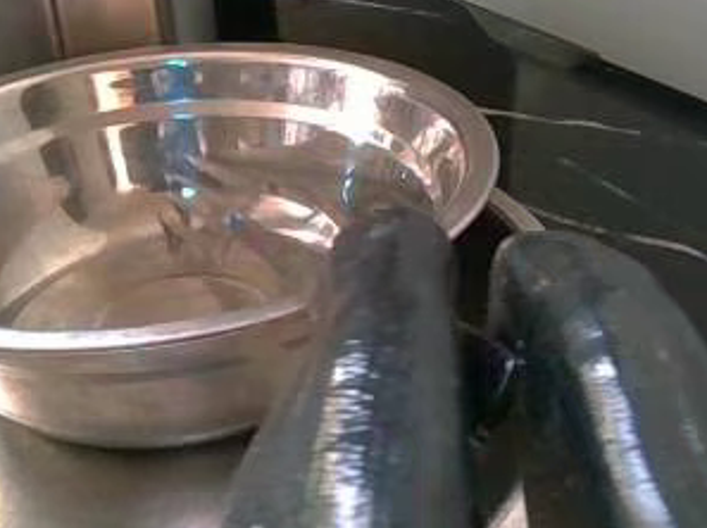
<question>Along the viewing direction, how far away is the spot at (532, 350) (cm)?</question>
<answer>Its depth is about 8.0 cm.</answer>
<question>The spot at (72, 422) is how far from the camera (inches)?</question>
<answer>7.5 in, roughly.</answer>
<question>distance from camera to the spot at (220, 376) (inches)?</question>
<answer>About 7.0 in.</answer>
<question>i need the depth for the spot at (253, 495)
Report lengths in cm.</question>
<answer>6.1 cm from the camera.</answer>
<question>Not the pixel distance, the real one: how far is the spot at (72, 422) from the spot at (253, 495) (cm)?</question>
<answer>Around 14.0 cm.</answer>
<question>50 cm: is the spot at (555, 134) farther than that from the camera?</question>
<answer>No.</answer>
